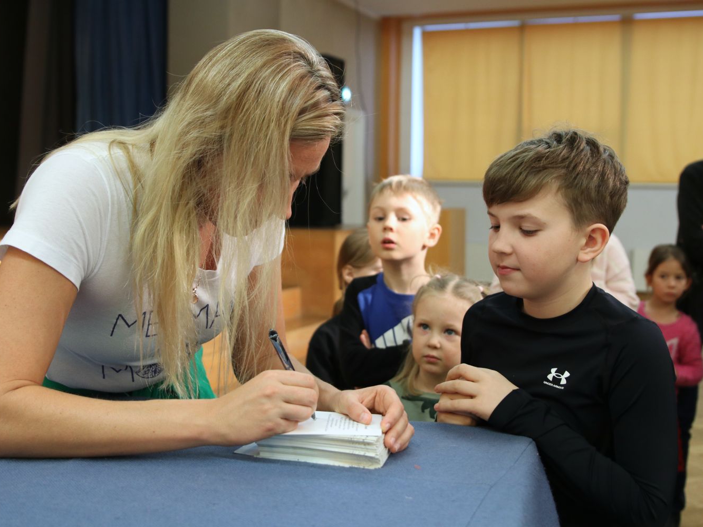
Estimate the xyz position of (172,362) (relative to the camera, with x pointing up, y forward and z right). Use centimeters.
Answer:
(-15, 113, -28)

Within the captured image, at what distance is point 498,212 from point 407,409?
72cm

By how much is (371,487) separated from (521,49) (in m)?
6.69

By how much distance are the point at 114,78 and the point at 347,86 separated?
217 cm

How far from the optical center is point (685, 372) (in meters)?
2.78

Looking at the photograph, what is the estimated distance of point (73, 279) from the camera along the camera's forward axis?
0.99 meters

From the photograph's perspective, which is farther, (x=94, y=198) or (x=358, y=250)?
(x=358, y=250)

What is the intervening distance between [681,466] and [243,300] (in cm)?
195

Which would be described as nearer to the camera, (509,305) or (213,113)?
(213,113)

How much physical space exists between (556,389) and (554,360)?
0.05 metres

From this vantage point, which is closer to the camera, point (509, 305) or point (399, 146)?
point (509, 305)

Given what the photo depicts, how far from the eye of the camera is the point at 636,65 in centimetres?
669

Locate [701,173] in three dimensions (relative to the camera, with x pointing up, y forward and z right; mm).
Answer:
(324, 2638, 1260)

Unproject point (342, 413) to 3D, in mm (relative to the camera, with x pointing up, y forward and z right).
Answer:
(-228, 1102, -14)

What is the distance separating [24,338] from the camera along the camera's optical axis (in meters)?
0.93

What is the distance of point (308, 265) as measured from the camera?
16.4ft

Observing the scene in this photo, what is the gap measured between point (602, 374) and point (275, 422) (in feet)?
1.62

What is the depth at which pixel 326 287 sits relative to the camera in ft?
16.1

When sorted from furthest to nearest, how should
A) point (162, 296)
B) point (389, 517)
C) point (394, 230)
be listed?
1. point (394, 230)
2. point (162, 296)
3. point (389, 517)

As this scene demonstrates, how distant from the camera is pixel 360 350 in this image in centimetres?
211

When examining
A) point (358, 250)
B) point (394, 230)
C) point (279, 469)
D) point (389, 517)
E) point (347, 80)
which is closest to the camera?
point (389, 517)

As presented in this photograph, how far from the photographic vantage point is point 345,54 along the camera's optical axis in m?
6.65

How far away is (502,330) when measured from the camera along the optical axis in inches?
48.3
